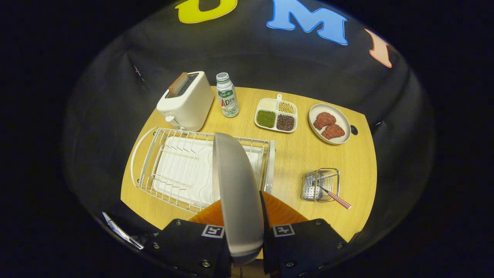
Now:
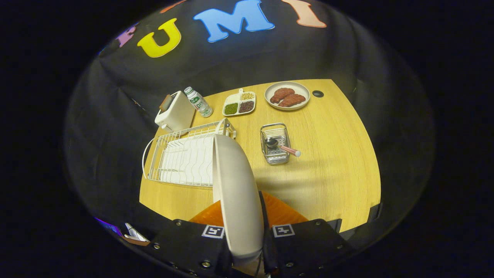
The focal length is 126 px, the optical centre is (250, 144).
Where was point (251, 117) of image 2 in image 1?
[289, 138]
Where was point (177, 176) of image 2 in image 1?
[179, 191]
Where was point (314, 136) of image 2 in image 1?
[343, 177]
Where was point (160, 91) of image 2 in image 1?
[172, 64]
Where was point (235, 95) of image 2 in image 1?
[271, 100]
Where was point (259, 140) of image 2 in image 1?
[296, 172]
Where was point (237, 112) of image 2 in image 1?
[275, 126]
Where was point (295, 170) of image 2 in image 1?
[320, 208]
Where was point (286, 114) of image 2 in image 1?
[326, 147]
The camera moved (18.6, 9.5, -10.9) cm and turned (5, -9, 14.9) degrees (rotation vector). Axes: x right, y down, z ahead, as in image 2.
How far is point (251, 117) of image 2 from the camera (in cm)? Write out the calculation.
Same point in image 1: (289, 138)
Lens distortion: small
Without the rotation = (289, 138) rotated by (-5, 9, -14.9) degrees = (310, 136)
Parallax in x = 310 - 251 = 59 px
Pixels from centre = 310 - 250 = 60 px
Depth = (focal length × move right - pixels from centre × move ahead) / parallax = (126 × 18.6 - 60 × (-10.9)) / 59 = (2343.6 - (-654)) / 59 = 2997.6 / 59 = 50.8 cm
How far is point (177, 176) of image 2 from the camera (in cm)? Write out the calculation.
Same point in image 1: (179, 191)
Lens distortion: too large to triangulate
Depth ≈ 44.8 cm
